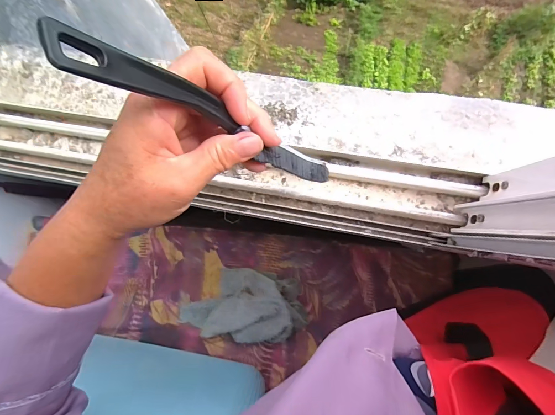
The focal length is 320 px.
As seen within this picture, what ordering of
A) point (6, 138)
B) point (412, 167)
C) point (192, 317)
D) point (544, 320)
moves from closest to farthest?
1. point (412, 167)
2. point (6, 138)
3. point (544, 320)
4. point (192, 317)

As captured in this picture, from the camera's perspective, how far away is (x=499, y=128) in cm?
32.4

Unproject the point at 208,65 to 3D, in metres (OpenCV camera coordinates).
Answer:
(-0.037, -0.076, 0.170)

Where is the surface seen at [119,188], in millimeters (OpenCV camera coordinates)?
(-87, -11, 174)

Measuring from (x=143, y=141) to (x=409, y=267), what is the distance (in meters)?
0.53

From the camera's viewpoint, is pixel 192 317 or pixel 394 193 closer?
pixel 394 193

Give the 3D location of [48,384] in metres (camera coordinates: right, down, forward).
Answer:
(-0.157, 0.122, 0.216)

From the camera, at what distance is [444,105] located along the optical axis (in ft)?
1.10

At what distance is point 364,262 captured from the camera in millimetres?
586

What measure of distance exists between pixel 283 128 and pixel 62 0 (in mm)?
893

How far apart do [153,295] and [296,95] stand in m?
0.50

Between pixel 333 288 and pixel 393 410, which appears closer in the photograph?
pixel 393 410

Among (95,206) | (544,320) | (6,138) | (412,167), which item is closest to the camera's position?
(95,206)

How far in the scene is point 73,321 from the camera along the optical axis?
0.697ft

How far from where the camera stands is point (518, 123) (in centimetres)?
32.2

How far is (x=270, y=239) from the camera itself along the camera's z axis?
60.4cm

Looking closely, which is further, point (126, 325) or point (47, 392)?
point (126, 325)

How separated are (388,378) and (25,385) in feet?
0.81

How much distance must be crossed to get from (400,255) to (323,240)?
0.14 m

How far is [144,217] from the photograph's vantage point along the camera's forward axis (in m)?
0.18

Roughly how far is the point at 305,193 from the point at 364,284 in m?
0.33

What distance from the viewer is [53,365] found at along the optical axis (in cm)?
21.1

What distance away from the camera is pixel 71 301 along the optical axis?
205mm
